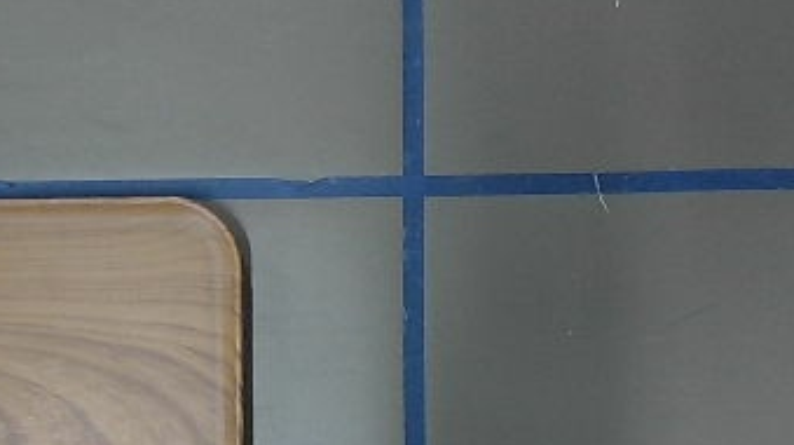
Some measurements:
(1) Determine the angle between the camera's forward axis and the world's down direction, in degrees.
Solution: 3 deg
